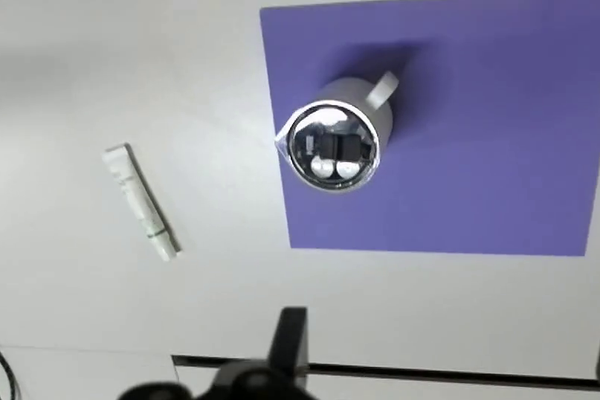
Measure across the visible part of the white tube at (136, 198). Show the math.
True size ≈ 14.6 cm
Edges: (113, 147), (165, 260)
Size in the image = √((165 - 113)² + (260 - 147)²) = 124 px
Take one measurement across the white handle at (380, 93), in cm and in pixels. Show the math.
True size ≈ 3.4 cm
Edges: (371, 106), (394, 75)
Size in the image = √((394 - 371)² + (106 - 75)²) = 39 px
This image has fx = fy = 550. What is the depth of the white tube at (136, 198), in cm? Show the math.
Distance = focal length × true size / size in the image = 550 × 14.6 / 124 = 64.8 cm
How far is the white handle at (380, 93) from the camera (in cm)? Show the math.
Distance = focal length × true size / size in the image = 550 × 3.4 / 39 = 47.9 cm
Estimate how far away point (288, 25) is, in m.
0.532
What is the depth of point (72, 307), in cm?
76.4
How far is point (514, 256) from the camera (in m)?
0.615
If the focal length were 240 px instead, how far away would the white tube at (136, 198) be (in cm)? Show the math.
Distance = focal length × true size / size in the image = 240 × 14.6 / 124 = 28.3 cm
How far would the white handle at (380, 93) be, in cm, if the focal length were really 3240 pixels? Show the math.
Distance = focal length × true size / size in the image = 3240 × 3.4 / 39 = 282.5 cm
